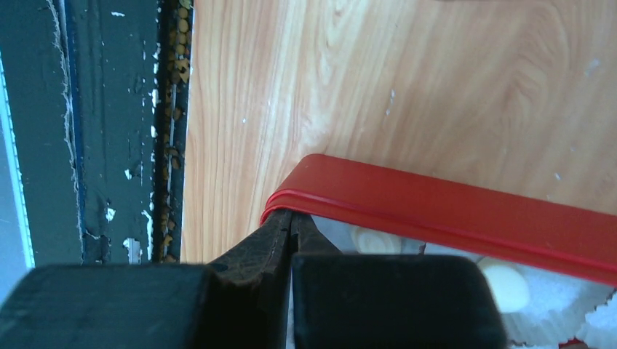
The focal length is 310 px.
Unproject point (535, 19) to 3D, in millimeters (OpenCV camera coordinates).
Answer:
(102, -68, 137)

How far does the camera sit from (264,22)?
0.544 feet

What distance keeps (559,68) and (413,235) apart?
0.10m

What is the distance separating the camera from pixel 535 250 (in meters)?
0.12

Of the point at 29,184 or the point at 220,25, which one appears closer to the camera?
the point at 220,25

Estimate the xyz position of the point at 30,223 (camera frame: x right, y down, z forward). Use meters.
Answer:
(-0.234, 0.043, 0.263)

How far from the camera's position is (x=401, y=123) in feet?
0.55

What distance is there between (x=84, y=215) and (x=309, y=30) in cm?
22.6

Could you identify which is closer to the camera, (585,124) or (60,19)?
(585,124)

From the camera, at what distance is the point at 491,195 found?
0.520 feet

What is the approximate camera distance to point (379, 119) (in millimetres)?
169

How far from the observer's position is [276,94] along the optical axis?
178 millimetres

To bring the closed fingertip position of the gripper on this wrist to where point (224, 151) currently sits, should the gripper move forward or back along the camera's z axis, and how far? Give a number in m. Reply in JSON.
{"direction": "forward", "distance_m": 0.049}

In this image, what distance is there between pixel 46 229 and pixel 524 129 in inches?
13.84

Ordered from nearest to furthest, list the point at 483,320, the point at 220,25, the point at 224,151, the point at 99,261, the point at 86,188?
the point at 483,320, the point at 220,25, the point at 224,151, the point at 86,188, the point at 99,261

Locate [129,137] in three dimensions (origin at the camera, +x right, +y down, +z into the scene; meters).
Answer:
(-0.121, -0.025, 0.213)

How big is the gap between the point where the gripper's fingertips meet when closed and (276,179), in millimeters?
50

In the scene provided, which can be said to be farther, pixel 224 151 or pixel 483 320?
pixel 224 151

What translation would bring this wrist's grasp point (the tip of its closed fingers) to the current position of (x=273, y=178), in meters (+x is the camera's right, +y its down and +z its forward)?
(-0.014, -0.014, 0.047)

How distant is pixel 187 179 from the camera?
0.698ft

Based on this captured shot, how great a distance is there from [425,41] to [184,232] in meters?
0.20

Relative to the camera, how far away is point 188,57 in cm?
19.2

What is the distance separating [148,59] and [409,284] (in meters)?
0.21

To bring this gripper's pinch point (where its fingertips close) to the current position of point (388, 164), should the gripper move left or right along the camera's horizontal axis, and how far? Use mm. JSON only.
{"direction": "right", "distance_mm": 52}

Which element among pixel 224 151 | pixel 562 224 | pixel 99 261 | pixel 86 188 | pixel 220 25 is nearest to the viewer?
pixel 562 224

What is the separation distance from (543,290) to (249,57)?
0.690 feet

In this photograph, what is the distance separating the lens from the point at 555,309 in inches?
6.92
